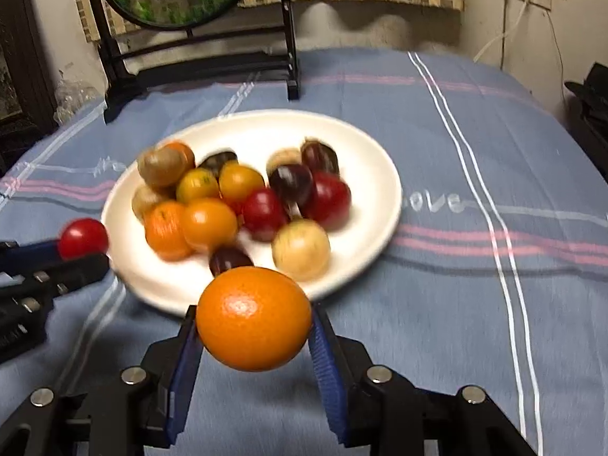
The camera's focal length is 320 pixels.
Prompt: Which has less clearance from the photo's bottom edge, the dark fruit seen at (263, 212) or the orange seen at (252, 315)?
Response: the orange

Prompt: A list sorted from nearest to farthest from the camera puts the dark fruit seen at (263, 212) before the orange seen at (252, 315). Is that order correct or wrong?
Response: wrong

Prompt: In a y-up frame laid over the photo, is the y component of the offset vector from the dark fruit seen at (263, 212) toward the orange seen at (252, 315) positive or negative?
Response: negative

